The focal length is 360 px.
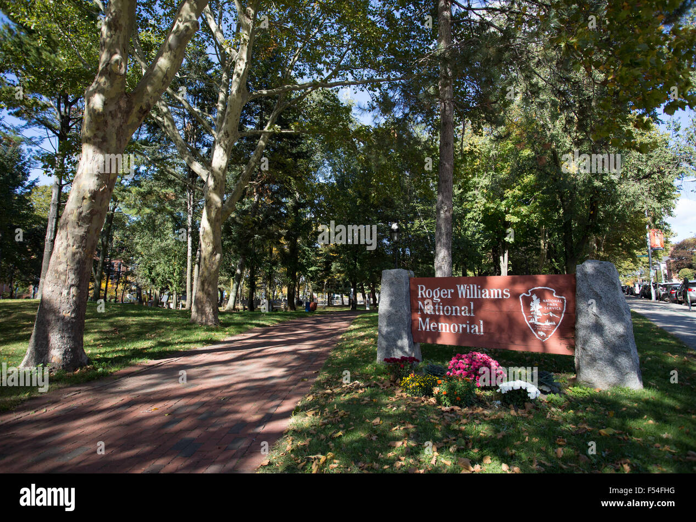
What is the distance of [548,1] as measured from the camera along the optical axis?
8488 mm

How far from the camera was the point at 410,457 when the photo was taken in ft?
11.4

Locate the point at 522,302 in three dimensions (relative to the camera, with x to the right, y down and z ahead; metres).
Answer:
(2.77, 0.66, 5.73)

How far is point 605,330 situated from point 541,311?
834 millimetres

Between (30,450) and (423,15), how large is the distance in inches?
506

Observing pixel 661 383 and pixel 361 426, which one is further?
pixel 661 383

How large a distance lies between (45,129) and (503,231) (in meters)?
30.5

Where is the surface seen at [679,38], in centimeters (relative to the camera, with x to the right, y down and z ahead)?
(459, -309, 500)

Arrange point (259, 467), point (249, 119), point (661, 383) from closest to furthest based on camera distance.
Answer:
1. point (259, 467)
2. point (661, 383)
3. point (249, 119)

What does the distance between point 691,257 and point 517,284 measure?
73.3 m

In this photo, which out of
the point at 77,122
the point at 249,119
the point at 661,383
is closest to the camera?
the point at 661,383

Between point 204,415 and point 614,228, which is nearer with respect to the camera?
point 204,415

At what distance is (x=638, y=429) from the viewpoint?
3801mm

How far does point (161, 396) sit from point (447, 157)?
7933 mm

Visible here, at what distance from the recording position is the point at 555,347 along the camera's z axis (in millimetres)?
5375

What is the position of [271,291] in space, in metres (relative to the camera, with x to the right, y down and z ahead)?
(-10.70, 4.31, 50.26)

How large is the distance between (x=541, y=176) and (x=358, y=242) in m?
12.7

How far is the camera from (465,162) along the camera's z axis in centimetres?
1285

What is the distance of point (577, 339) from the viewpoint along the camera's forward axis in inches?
204

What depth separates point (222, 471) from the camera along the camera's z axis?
3.38 m

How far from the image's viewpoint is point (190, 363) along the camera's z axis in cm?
781

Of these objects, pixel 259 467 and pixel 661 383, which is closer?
pixel 259 467

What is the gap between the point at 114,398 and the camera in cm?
550
